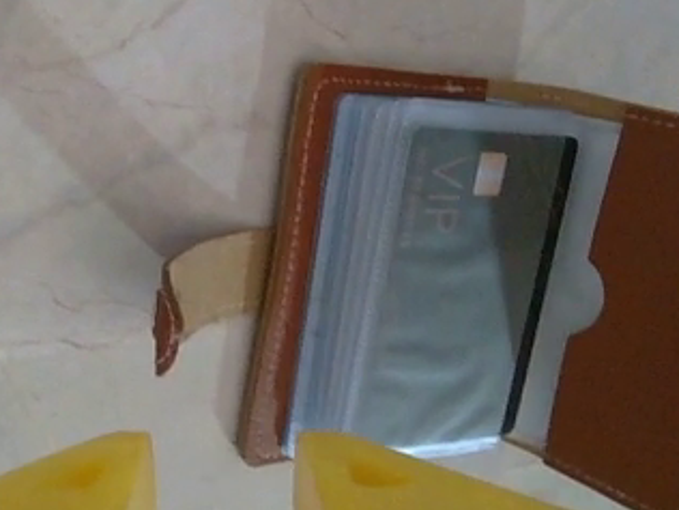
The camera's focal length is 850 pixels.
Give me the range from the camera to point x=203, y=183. 8 inches
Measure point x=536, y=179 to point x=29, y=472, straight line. 7 inches
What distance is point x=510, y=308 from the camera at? 9 inches
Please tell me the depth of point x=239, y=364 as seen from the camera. 8 inches
